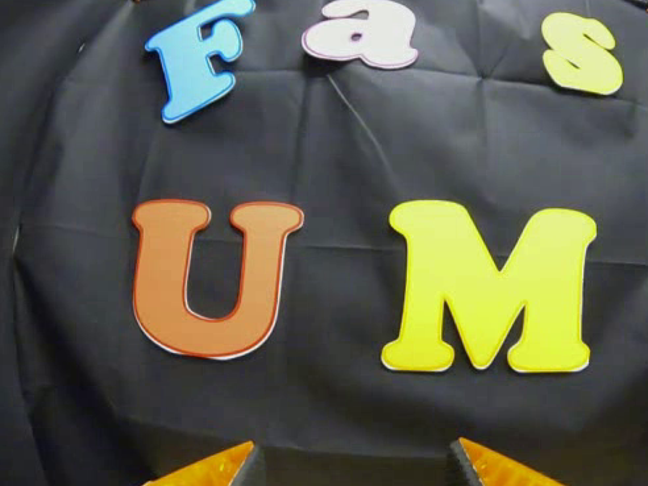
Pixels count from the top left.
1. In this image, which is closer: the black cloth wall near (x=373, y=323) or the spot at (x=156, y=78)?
The black cloth wall near (x=373, y=323).
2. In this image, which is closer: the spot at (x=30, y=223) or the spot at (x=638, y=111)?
The spot at (x=638, y=111).
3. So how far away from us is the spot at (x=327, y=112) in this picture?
24.0 inches.
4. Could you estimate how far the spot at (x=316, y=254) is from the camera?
23.6 inches.
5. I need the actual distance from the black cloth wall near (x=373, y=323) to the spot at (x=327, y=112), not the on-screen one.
14.2 inches.
